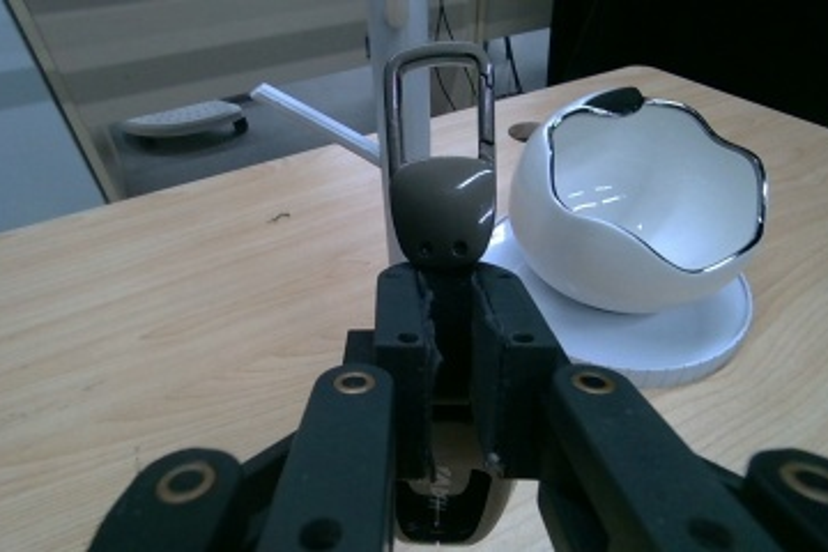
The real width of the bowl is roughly 12.3 centimetres.
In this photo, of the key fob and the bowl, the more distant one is the bowl.
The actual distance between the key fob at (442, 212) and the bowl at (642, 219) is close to 26.8 centimetres.
